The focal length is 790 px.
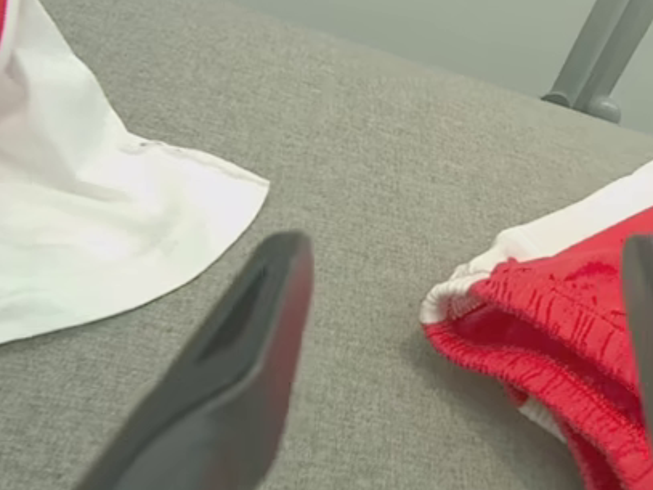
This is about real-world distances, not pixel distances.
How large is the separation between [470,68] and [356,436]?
597 mm

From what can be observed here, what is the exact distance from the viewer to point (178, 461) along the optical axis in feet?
0.254

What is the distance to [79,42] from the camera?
35.8 centimetres

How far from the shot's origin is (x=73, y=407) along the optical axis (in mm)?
227

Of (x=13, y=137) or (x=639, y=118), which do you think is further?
(x=639, y=118)

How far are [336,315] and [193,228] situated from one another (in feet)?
0.188

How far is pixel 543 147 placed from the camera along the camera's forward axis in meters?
0.404

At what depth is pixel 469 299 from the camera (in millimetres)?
249

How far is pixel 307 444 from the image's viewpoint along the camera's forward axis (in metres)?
0.234

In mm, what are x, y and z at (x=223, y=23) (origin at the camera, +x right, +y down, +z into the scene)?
(-53, -116, 419)

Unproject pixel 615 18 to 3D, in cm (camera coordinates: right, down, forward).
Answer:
(28.0, -22.1, 72.9)

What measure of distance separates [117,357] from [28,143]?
8.1cm

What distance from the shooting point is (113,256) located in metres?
0.263

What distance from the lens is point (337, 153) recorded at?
1.125 ft

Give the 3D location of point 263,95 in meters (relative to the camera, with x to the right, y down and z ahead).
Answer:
(-0.027, -0.068, 0.363)

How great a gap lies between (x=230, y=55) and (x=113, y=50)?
5.4cm

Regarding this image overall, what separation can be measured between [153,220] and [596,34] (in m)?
0.597

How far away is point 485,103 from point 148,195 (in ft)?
0.707

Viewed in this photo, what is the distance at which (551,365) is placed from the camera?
234 mm
